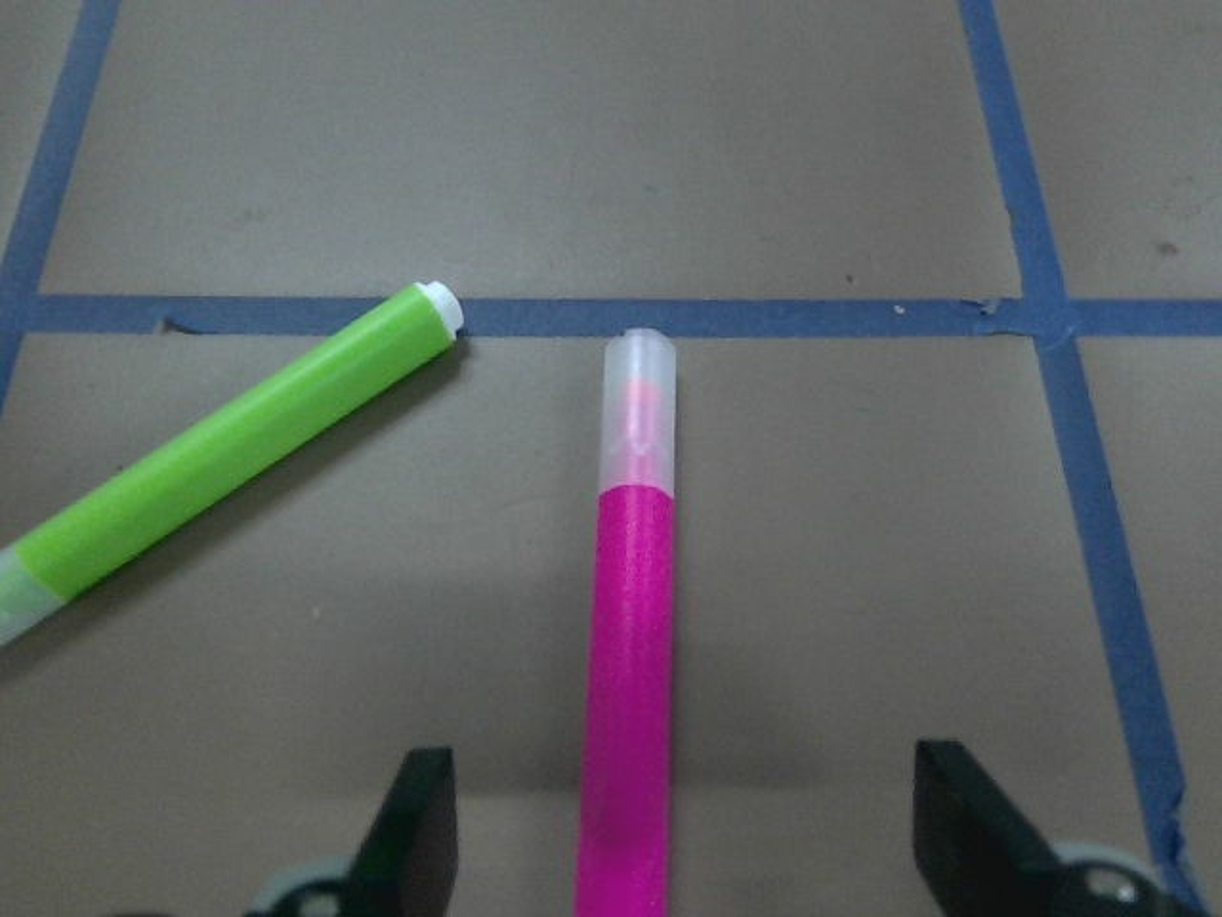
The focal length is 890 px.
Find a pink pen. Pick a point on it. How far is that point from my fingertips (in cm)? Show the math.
Where the fingertips would meet: at (680, 778), depth ≈ 16.0 cm
Pink pen: at (625, 763), depth ≈ 15.8 cm
Forward = object depth − fingertip depth = 15.8 − 16.0 = -0.2 cm
Right of the fingertips ≈ -1.0 cm
Down from the fingertips ≈ -0.4 cm
Total distance = √(forward² + right² + down²) = √((-0.2)² + (-1.0)² + (-0.4)²) = 1.1 cm
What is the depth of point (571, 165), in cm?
22.3
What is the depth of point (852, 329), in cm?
20.5
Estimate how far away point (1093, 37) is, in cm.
24.3
